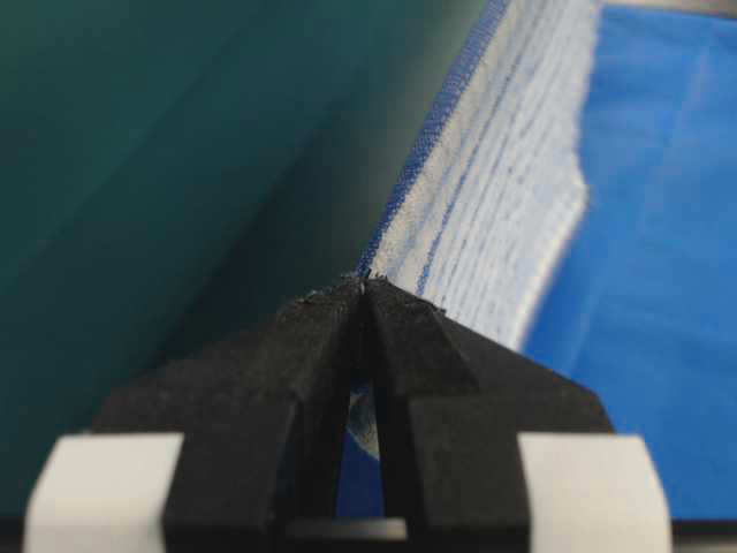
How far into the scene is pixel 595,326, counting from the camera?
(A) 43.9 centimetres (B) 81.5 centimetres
A
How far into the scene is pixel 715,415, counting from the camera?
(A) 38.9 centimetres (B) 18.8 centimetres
A
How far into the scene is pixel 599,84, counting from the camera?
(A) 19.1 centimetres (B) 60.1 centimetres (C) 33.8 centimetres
B
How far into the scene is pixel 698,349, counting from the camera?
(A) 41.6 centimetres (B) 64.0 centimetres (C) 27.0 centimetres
A
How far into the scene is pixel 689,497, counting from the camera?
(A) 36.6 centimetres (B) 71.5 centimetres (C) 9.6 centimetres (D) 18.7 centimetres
A
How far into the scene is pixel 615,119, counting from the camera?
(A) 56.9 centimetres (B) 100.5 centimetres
A
